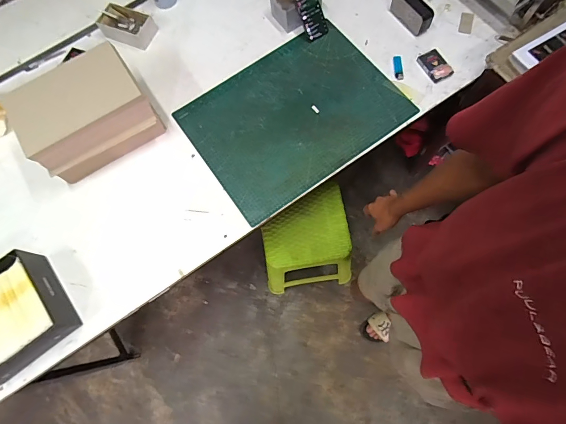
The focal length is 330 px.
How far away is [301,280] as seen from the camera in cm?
139.6

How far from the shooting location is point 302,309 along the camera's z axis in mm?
1533

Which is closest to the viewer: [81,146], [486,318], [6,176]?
[486,318]

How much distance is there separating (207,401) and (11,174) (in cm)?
112.9

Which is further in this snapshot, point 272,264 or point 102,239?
point 272,264

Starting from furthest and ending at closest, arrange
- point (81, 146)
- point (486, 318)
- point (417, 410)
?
1. point (417, 410)
2. point (81, 146)
3. point (486, 318)

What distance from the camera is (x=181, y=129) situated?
1.048 meters

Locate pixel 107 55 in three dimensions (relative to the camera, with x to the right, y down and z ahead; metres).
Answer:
(-0.512, -0.458, 0.986)

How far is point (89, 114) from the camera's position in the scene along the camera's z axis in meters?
1.090

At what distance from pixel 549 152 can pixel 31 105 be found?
1.301m

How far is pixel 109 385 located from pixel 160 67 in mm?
1345

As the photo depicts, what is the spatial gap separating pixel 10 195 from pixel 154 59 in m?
0.619

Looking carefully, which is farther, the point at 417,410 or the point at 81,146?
the point at 417,410

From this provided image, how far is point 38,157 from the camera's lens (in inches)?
34.48

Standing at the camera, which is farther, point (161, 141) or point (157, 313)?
point (157, 313)

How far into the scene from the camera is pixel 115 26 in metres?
1.196

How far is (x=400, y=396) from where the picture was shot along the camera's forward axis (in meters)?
1.422

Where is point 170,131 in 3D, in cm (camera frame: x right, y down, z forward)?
(-34.9, -25.1, 104.7)

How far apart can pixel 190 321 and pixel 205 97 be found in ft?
3.255

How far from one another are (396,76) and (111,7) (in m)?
1.026

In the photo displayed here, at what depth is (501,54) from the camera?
3.023 feet

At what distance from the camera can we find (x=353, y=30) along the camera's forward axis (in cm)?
113.1

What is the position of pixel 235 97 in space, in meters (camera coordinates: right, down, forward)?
(-0.150, -0.362, 1.064)
